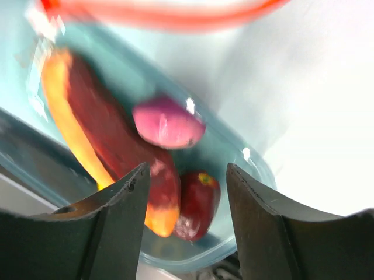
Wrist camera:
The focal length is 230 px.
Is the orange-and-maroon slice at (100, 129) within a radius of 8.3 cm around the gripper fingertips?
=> nope
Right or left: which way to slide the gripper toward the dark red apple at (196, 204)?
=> right
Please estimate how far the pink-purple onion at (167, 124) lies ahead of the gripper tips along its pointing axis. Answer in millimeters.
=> 66 mm
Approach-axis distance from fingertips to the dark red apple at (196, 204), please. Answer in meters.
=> 0.028 m
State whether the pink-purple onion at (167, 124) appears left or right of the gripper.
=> left
